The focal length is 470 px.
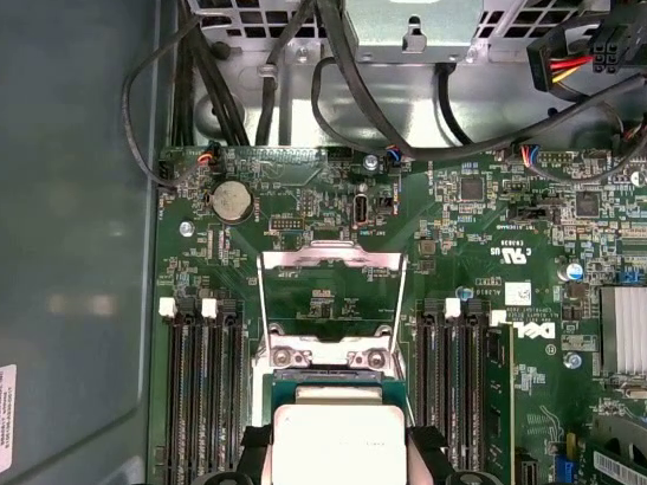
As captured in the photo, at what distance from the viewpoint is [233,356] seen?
0.230 metres

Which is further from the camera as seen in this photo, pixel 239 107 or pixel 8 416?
pixel 239 107

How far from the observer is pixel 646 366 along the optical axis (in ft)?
0.730

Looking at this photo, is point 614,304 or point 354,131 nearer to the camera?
point 614,304

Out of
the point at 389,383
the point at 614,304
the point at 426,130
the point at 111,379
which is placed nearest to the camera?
the point at 389,383

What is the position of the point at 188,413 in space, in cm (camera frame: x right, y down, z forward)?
(-6.7, 8.5, 22.6)

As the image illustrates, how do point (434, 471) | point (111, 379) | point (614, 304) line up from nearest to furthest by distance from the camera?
point (434, 471)
point (111, 379)
point (614, 304)

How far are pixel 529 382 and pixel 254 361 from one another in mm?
137

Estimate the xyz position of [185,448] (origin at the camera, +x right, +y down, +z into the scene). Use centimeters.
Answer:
(-6.9, 10.3, 22.6)

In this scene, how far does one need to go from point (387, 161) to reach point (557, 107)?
10.3 centimetres

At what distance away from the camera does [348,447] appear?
143mm

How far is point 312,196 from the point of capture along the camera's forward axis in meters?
0.243

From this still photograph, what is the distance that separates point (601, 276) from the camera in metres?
0.236

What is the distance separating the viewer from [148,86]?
23.5 centimetres

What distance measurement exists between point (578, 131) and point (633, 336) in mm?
111

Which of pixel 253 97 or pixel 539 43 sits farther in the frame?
pixel 253 97

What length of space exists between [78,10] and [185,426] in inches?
7.31

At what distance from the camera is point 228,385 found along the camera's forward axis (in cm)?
23.0

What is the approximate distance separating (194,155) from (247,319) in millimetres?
91

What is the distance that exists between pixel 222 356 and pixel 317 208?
0.292ft

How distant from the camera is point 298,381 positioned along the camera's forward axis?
0.151 metres

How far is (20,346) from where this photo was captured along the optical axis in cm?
13.6

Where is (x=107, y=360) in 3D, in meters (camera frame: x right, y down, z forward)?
(-0.091, 0.050, 0.192)
